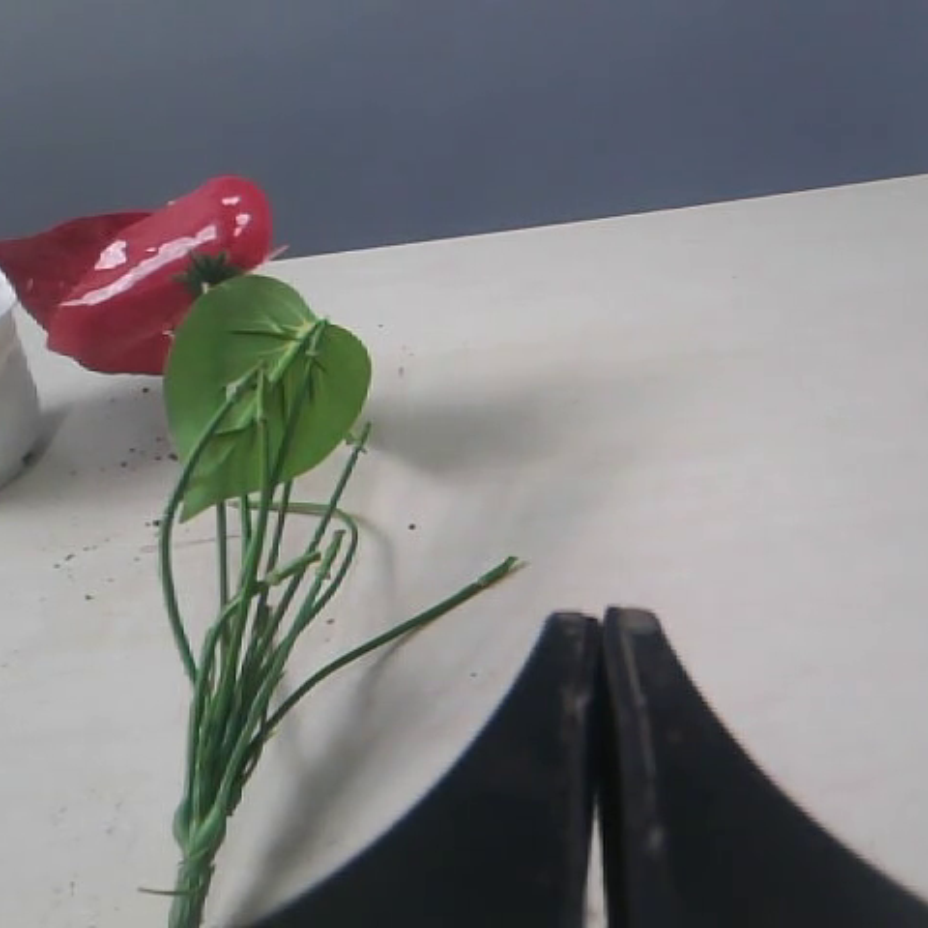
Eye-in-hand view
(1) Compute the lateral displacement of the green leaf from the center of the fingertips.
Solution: It's 13.3 centimeters left.
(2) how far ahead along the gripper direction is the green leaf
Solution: 26.1 centimeters.
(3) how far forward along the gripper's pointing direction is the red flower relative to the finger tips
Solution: About 29.5 centimeters.
